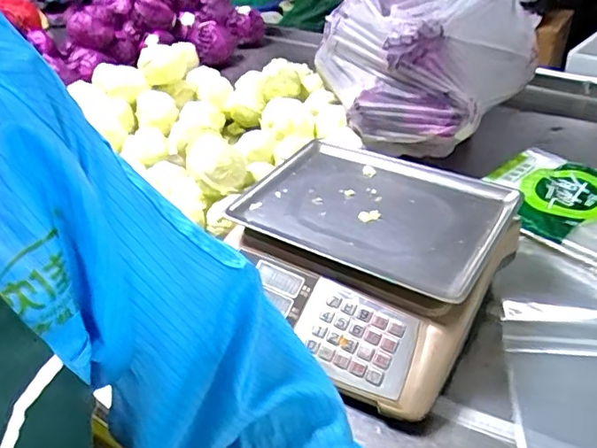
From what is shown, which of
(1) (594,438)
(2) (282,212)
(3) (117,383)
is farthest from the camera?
(2) (282,212)

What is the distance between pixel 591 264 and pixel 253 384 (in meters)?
0.59

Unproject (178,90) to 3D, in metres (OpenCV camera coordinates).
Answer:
(-0.265, -0.295, 1.193)

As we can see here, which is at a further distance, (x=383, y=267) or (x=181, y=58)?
(x=181, y=58)

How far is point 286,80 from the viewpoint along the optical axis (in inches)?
45.16

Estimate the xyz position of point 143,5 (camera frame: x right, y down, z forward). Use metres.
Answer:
(-0.438, -0.615, 1.520)

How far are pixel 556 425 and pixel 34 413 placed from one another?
1.756 feet

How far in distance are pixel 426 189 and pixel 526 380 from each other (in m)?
0.28

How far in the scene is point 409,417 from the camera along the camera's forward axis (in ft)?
1.88

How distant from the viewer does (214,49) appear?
1.52 metres

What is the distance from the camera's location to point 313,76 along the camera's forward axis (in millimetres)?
1156

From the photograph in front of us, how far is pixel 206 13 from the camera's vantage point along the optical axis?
1645 mm

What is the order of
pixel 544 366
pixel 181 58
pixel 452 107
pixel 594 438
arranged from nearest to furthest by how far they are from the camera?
1. pixel 594 438
2. pixel 544 366
3. pixel 452 107
4. pixel 181 58

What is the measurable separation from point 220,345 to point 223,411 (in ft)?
0.13

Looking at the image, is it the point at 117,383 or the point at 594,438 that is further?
the point at 594,438

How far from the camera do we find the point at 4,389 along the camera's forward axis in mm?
201

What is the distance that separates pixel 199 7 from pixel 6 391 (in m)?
1.64

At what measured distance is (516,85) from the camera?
3.020ft

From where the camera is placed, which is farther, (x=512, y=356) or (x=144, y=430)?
(x=512, y=356)

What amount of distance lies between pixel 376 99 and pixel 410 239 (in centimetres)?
33.4

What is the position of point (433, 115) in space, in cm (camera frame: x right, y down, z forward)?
(21.7, -17.4, 86.7)

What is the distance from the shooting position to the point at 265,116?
1097mm

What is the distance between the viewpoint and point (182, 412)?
32.9 centimetres
